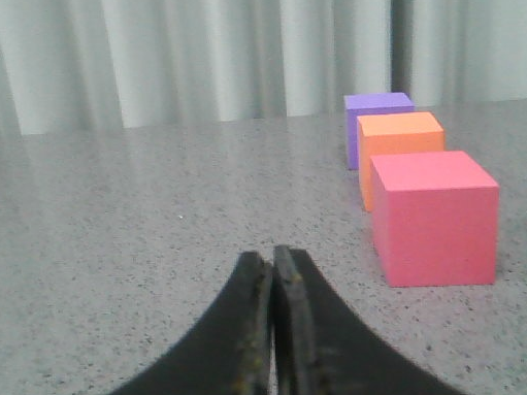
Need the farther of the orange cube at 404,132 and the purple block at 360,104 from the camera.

purple block

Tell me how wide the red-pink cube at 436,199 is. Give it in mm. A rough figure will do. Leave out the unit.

74

